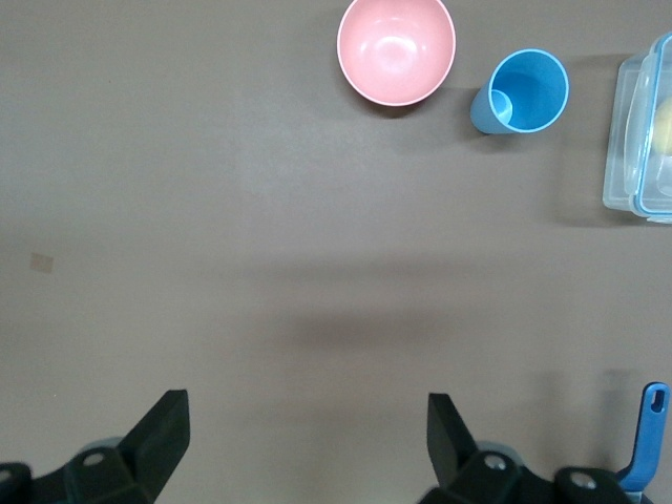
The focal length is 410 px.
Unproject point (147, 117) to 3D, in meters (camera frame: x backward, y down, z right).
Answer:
(-0.525, -0.178, -0.249)

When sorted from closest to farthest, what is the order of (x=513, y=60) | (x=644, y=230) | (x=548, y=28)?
(x=513, y=60), (x=548, y=28), (x=644, y=230)

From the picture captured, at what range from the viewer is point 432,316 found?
0.562 meters

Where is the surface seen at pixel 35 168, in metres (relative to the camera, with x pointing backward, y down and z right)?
(-0.536, -0.113, -0.404)

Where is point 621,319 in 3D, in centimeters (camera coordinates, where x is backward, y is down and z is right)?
(-56.2, 9.2, 39.4)

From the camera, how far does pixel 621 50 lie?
51.1cm

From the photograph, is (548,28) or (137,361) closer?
(548,28)

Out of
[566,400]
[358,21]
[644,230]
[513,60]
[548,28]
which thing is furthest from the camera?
[566,400]

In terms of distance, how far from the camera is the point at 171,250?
0.551m

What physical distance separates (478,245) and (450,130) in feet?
0.511

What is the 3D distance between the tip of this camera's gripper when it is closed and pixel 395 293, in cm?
40.4

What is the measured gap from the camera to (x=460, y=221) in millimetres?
543

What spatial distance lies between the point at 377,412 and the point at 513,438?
204 millimetres

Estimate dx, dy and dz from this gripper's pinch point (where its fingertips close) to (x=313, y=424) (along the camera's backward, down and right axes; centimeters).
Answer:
(-42.3, 18.8, -2.6)

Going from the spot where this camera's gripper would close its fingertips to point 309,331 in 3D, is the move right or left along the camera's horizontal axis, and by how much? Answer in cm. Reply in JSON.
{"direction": "left", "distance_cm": 3.0}

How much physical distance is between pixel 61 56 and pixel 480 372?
2.295ft

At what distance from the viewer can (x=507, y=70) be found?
1.495 feet

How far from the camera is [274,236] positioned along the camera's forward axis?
1.794 ft

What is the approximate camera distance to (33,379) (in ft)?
1.902

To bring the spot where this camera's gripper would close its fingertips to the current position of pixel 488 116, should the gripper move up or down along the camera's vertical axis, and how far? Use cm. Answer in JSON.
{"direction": "up", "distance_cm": 21.5}

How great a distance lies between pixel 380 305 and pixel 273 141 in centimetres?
26.2

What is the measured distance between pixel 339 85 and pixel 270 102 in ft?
0.300

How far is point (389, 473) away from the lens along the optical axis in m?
0.598

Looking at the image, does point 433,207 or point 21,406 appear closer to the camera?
point 433,207

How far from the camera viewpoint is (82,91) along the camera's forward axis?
521 millimetres

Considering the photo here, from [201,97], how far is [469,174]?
364 mm
